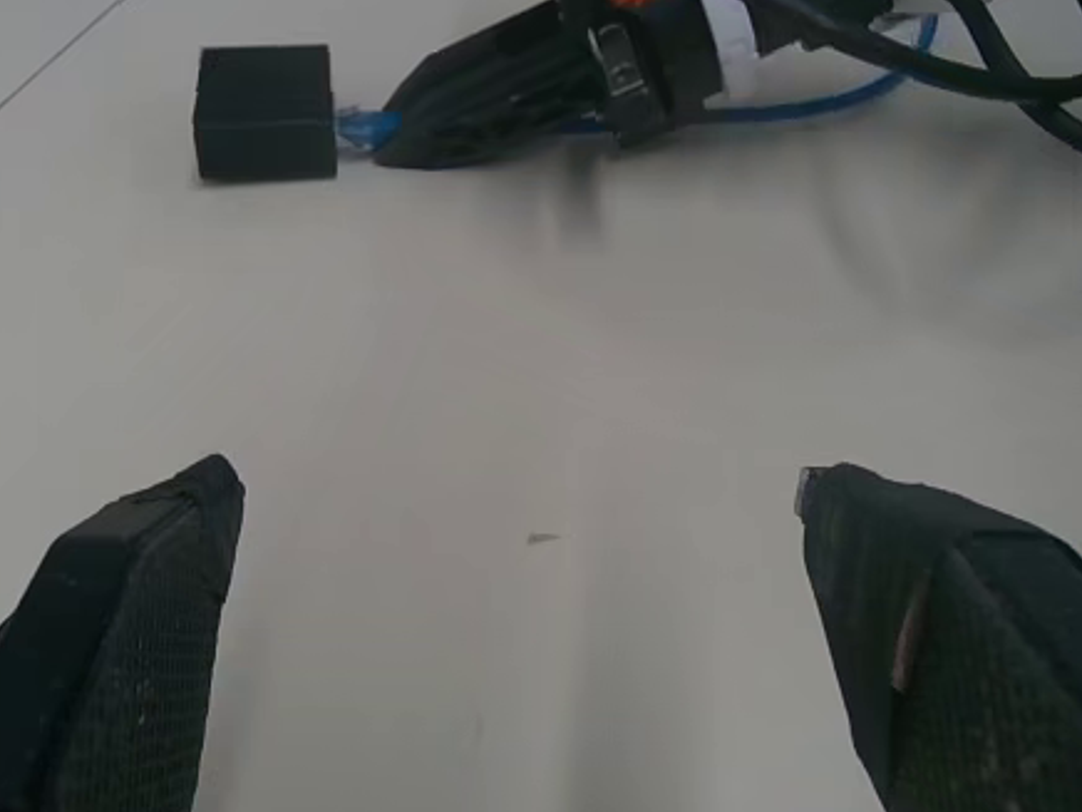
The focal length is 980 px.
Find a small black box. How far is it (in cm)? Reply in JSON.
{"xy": [264, 105], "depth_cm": 30.7}
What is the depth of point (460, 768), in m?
0.173
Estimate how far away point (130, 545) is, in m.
0.077
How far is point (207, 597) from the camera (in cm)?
9.4
